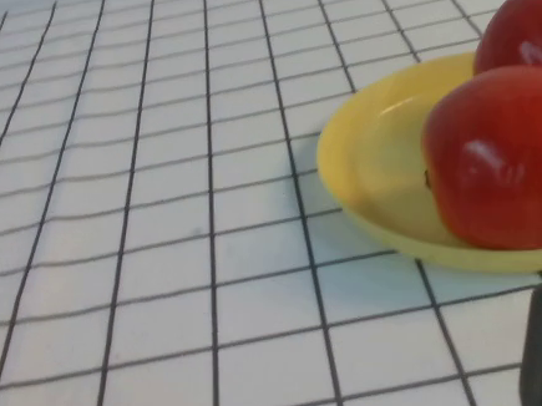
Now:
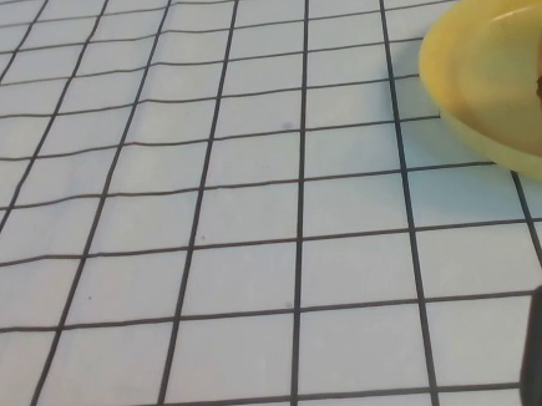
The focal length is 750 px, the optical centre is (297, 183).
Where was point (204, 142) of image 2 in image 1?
[114, 256]
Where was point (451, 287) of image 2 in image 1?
[367, 381]
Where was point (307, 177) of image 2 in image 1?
[219, 282]
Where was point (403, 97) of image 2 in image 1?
[307, 193]
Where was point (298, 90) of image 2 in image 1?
[205, 194]
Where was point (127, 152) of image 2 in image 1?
[35, 274]
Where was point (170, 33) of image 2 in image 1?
[74, 147]
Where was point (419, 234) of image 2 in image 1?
[332, 330]
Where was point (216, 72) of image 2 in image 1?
[123, 183]
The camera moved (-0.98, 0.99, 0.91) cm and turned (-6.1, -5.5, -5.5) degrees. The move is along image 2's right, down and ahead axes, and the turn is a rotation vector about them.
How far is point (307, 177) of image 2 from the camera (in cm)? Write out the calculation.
In image 1: (219, 282)
Lens distortion: small
Without the rotation = (219, 282) rotated by (6.1, 5.5, 5.5) degrees = (286, 197)
Parallax in x = 286 - 307 = -21 px
Pixels from centre = 286 - 297 = -11 px
Depth = (focal length · move right - pixels from centre · move ahead) / parallax = (750 · (-0.98) - (-11) · 0.91) / (-21) = (-735 - (-10.01)) / (-21) = -724.99 / (-21) = 34.5 cm
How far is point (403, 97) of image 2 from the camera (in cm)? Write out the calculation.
In image 1: (307, 193)
Lens distortion: small
Without the rotation = (307, 193) rotated by (6.1, 5.5, 5.5) degrees = (382, 117)
Parallax in x = 382 - 403 = -21 px
Pixels from centre = 382 - 297 = 85 px
Depth = (focal length · move right - pixels from centre · move ahead) / parallax = (750 · (-0.98) - 85 · 0.91) / (-21) = (-735 - 77.35) / (-21) = -812.35 / (-21) = 38.7 cm
